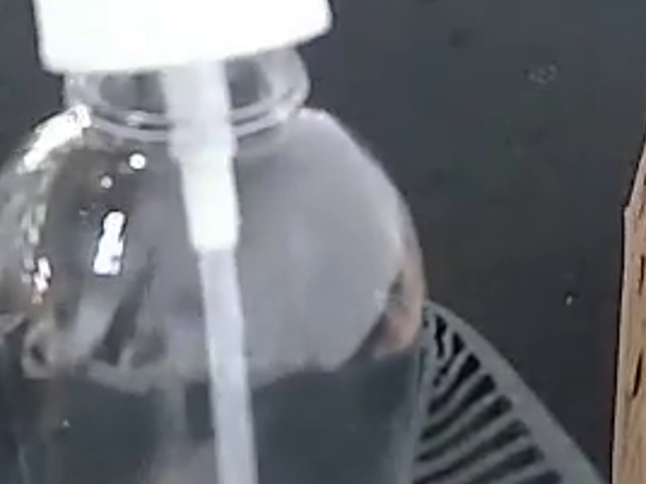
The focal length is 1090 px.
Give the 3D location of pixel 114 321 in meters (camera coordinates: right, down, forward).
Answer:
(-0.019, 0.007, 0.098)

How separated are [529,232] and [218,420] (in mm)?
197

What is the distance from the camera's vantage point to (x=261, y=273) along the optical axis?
9.8 centimetres

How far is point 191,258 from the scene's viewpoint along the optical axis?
0.096 metres

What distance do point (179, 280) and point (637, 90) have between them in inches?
10.08

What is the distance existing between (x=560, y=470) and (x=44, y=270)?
4.9cm

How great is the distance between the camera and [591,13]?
34.9 cm

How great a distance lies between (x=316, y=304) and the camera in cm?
10.1

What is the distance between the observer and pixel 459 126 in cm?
31.4

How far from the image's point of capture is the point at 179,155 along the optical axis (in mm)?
93

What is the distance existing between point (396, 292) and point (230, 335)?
1.8cm

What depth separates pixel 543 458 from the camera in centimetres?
10.1

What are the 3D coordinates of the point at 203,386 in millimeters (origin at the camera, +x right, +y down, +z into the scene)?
(-11, 13, 100)

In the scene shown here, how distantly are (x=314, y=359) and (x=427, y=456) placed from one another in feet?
0.046

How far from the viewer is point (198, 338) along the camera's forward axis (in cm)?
9.8

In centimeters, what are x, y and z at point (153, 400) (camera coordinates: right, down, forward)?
(-1.5, 1.4, 10.0)

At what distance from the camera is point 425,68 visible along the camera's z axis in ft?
1.087

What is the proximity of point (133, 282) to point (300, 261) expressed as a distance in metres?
0.015
